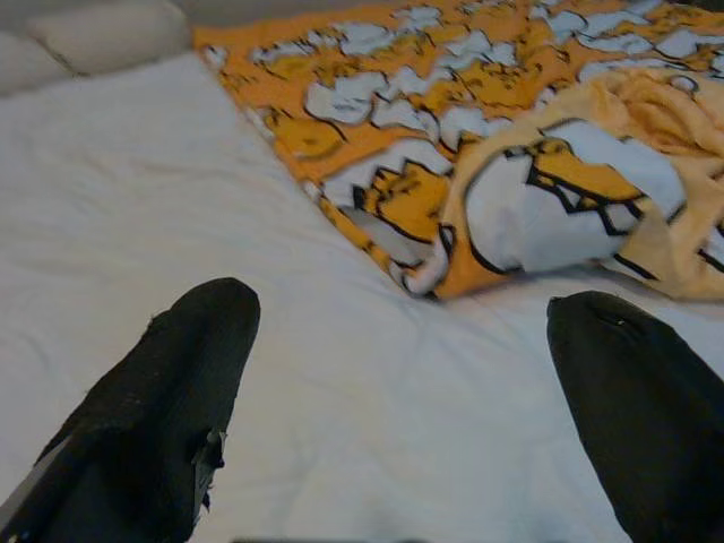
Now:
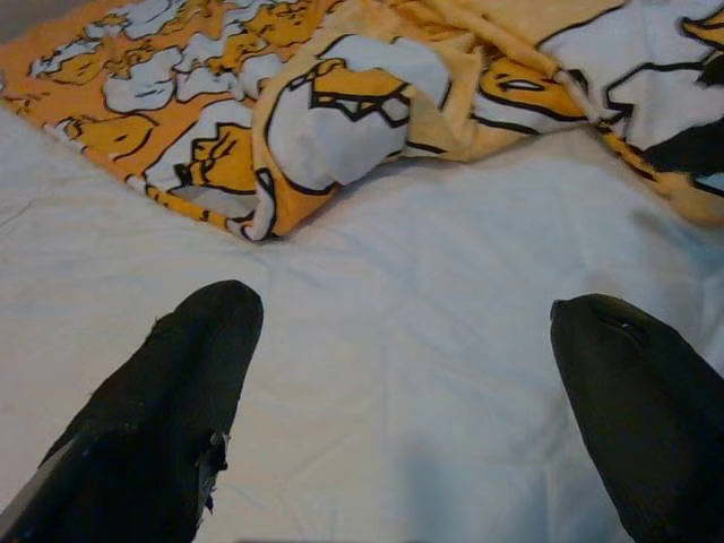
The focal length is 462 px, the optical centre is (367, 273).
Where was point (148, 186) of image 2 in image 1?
[322, 195]
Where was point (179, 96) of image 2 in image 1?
[373, 119]
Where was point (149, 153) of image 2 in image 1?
[331, 164]
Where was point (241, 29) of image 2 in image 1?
[452, 76]
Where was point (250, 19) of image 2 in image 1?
[462, 69]
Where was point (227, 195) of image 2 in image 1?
[397, 234]
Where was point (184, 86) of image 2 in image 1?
[381, 112]
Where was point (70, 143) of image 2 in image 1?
[262, 128]
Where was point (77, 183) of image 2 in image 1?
[256, 168]
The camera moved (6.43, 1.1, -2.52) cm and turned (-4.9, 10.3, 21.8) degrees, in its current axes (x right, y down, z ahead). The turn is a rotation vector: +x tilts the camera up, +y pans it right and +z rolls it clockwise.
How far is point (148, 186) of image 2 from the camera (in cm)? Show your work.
In image 1: (322, 195)
Lens distortion: small
Corrected for the turn = (322, 195) rotated by (4.9, -10.3, -21.8) degrees = (201, 191)
Disparity in x = 201 − 148 = 53 px
Pixels from centre = 201 − 367 = -166 px
Depth = (focal length × move right − pixels from centre × move ahead) / disparity = (462 × 6.43 − (-166) × (-2.52)) / 53 = (2970.66 − 418.32) / 53 = 2552.34 / 53 = 48.2 cm
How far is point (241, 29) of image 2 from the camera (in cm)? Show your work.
In image 1: (452, 76)
Lens distortion: small
Corrected for the turn = (452, 76) rotated by (4.9, -10.3, -21.8) degrees = (282, 26)
Disparity in x = 282 − 241 = 41 px
Pixels from centre = 282 − 367 = -85 px
Depth = (focal length × move right − pixels from centre × move ahead) / disparity = (462 × 6.43 − (-85) × (-2.52)) / 41 = (2970.66 − 214.2) / 41 = 2756.46 / 41 = 67.2 cm
